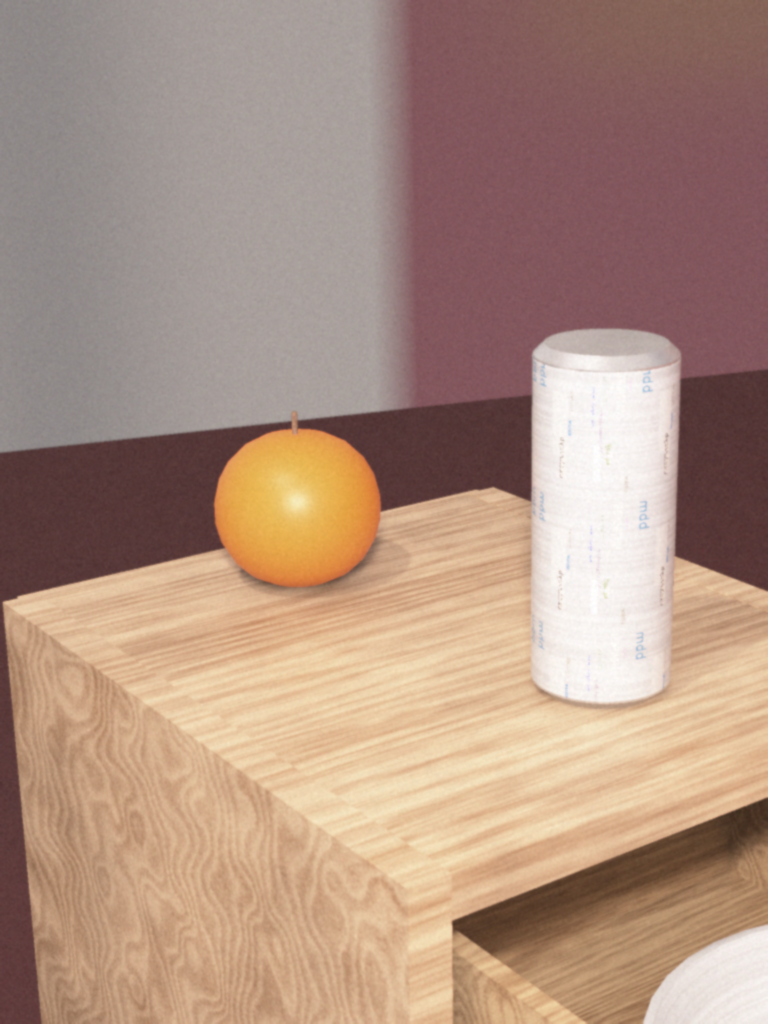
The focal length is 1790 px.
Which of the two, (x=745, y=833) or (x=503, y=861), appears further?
(x=745, y=833)

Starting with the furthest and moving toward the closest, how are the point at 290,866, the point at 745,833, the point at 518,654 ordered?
the point at 745,833 > the point at 518,654 > the point at 290,866

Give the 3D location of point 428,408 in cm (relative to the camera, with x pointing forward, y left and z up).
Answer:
(560.3, -13.9, 32.4)

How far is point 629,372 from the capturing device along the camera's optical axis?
2.037 feet

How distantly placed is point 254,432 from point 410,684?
4.71 meters

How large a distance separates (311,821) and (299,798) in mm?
17

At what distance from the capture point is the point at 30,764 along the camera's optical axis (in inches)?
31.23

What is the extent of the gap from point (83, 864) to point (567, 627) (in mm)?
248

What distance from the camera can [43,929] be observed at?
0.82m

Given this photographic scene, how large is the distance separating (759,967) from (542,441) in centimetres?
20.7

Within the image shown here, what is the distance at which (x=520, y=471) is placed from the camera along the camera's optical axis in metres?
4.94

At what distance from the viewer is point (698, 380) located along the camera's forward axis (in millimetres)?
5875

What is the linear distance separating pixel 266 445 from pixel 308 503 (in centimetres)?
3.6

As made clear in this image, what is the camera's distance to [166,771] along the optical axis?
2.207 ft

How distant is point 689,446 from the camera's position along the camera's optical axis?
5139 mm

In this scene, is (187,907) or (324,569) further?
(324,569)

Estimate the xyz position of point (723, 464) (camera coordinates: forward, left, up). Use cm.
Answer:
(496.3, -94.1, 13.2)

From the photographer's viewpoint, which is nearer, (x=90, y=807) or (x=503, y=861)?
(x=503, y=861)

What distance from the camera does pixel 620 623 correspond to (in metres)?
0.65

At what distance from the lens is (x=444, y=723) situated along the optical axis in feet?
2.15

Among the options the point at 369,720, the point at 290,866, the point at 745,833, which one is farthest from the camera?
the point at 745,833

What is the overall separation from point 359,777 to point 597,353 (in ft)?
0.56

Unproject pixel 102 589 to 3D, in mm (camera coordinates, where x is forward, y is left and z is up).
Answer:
(797, 125, -34)
